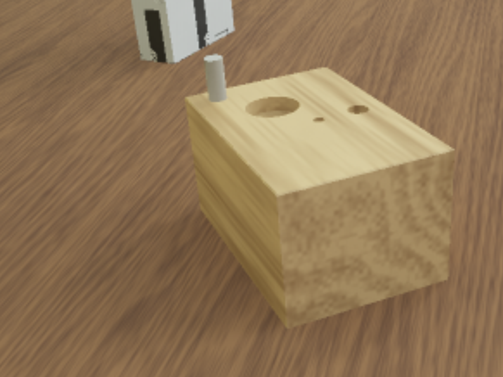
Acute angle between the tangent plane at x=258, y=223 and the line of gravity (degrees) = 0°
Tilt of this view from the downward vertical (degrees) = 63°
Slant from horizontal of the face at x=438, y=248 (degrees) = 90°
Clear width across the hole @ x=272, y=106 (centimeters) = 2 cm
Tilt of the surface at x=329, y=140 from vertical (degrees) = 90°
